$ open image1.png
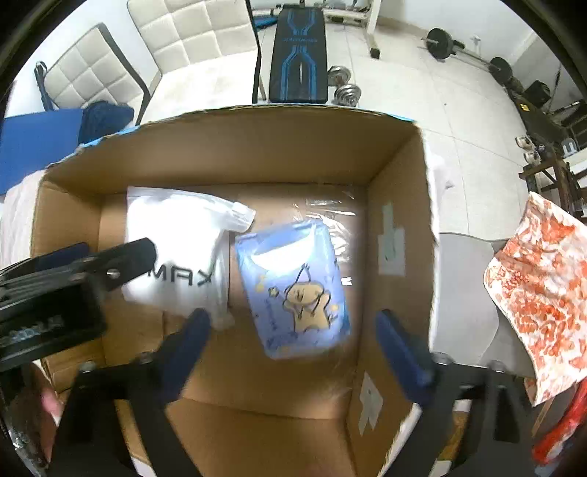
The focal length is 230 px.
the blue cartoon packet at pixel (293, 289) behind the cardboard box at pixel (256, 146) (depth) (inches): 1.1
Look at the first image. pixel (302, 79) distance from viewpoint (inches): 34.7
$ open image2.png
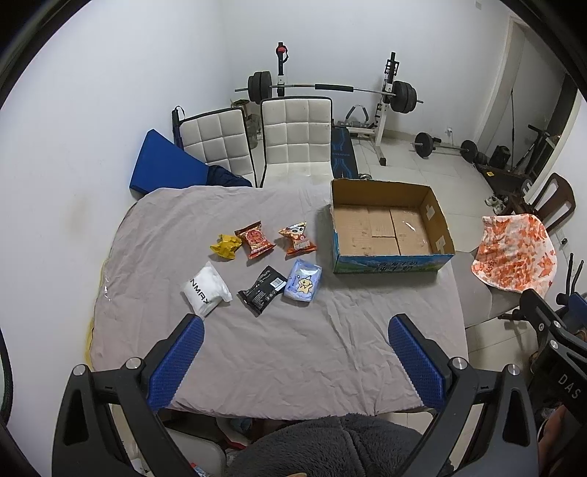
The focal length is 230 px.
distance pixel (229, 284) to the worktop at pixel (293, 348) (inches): 9.3
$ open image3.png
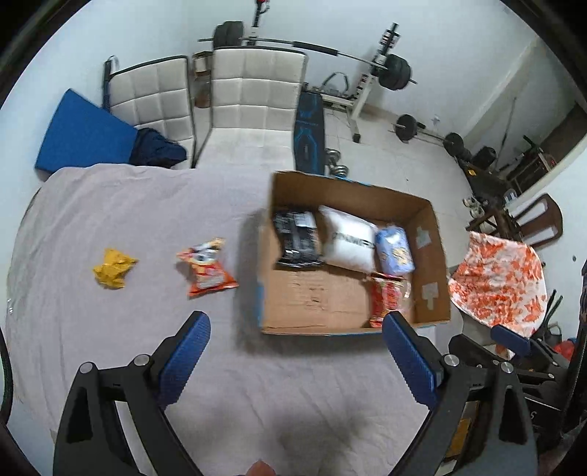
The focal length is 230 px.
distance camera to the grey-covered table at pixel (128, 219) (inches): 15.2
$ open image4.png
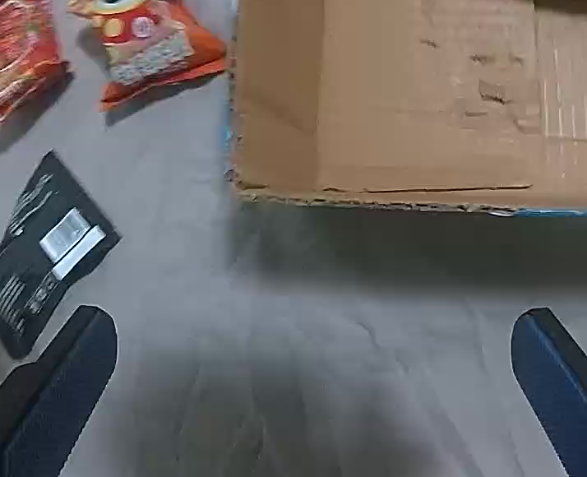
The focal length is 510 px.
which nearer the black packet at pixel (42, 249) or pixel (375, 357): pixel (375, 357)
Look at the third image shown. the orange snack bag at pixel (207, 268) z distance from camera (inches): 13.5
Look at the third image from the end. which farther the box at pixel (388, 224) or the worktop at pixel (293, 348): box
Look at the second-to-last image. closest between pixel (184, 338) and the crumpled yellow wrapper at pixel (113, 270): pixel (184, 338)
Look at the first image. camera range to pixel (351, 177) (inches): 7.0
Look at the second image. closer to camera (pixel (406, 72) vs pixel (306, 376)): pixel (306, 376)
